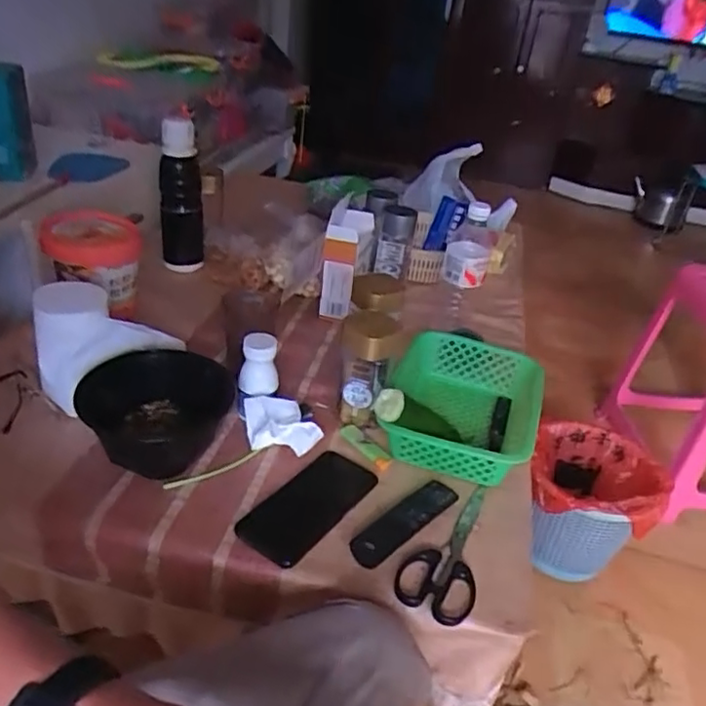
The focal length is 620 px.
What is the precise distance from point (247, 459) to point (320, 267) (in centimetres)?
36.9

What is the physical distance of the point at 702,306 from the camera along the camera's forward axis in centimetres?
129.3

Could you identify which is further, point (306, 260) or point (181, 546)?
point (306, 260)

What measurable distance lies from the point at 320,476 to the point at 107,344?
29.8cm

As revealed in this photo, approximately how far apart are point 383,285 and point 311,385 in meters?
0.167

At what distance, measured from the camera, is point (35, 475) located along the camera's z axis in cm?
67.2

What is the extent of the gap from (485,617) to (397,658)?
0.131 meters

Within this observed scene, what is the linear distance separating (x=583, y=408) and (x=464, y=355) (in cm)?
79.8

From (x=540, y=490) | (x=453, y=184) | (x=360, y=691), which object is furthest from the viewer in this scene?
(x=453, y=184)

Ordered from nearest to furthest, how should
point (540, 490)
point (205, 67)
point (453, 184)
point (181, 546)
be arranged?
1. point (181, 546)
2. point (540, 490)
3. point (453, 184)
4. point (205, 67)

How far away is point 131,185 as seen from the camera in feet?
3.924

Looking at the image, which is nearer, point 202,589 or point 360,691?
point 360,691

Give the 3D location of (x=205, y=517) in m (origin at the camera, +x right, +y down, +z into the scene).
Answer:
(-0.154, 0.171, 0.644)

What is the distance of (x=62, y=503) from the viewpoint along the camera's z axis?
64.3cm

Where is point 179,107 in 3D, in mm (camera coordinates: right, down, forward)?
(-393, -557, 1402)

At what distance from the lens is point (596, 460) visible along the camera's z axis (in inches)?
47.04

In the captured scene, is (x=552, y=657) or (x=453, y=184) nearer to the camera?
(x=552, y=657)

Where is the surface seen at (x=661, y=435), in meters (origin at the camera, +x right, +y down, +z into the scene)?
(0.787, 0.210, 1.572)

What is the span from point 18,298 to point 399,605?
768mm

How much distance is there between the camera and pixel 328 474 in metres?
0.705

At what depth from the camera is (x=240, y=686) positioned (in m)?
0.446

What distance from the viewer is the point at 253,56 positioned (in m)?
1.898

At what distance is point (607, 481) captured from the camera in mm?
1154
